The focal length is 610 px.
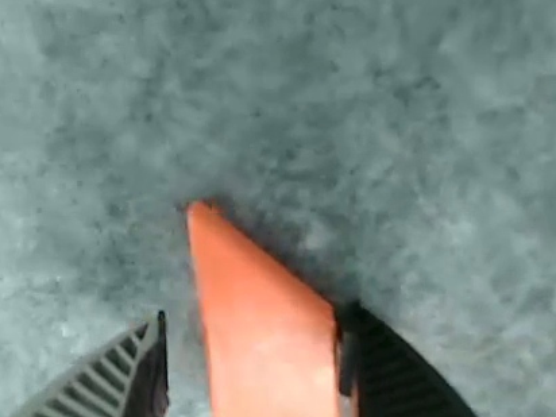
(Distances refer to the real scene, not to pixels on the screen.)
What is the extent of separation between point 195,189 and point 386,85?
36 millimetres

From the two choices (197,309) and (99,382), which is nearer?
(99,382)

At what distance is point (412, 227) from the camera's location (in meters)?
0.109

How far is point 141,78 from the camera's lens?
0.099 meters

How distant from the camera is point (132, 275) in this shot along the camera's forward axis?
113mm

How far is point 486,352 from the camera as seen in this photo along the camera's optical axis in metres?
0.120

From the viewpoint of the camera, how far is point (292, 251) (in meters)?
0.111

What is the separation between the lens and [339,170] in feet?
0.342

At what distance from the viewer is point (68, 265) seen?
0.112 m

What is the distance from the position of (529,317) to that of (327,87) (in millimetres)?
57

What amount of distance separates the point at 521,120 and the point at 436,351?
1.79 inches

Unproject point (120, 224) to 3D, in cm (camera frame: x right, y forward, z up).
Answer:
(-2.8, 10.8, -0.3)

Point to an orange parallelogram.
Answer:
[267,362]

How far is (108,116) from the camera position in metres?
0.101

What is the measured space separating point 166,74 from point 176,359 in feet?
0.184

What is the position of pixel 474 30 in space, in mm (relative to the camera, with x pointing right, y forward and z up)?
(30, 97, 27)
